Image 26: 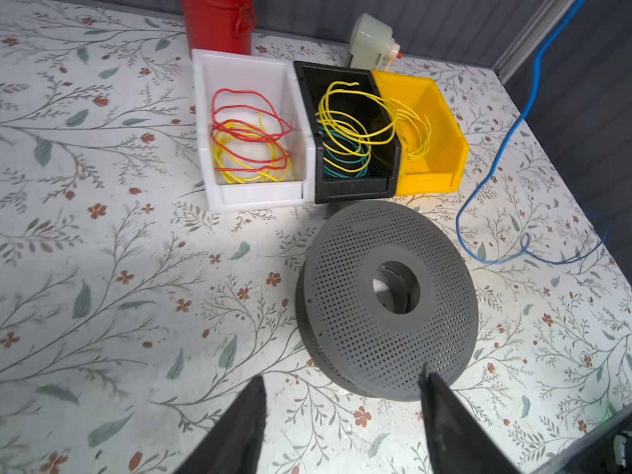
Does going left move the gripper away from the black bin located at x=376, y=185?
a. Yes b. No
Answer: a
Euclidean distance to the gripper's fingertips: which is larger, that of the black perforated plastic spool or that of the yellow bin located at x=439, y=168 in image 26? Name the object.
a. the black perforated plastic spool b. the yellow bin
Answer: b
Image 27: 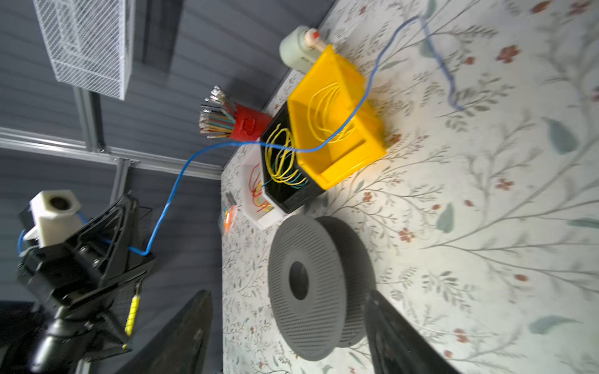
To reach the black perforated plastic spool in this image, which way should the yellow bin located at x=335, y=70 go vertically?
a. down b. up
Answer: a
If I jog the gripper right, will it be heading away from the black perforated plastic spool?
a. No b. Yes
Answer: a
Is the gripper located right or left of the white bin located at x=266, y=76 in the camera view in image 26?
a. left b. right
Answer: b
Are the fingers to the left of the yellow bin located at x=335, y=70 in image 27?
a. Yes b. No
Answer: a
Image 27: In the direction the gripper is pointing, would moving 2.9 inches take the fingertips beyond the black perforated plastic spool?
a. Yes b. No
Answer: b
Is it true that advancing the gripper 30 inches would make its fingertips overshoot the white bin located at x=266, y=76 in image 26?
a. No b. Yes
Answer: b
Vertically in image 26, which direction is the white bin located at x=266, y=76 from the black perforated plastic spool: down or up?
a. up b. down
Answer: a
